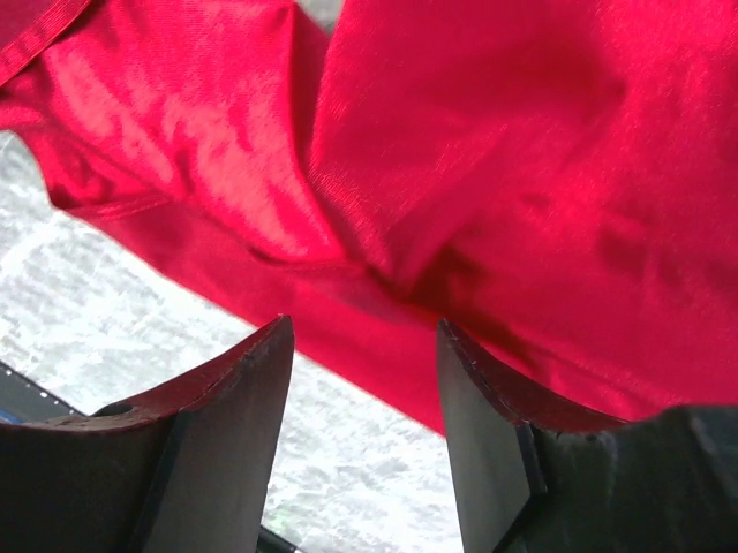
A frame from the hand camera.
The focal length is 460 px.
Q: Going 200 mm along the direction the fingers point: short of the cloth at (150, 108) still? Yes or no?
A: No.
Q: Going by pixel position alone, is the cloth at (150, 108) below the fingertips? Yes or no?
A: No.
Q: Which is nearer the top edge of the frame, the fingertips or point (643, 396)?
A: The fingertips.
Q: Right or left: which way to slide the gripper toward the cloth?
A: Left.
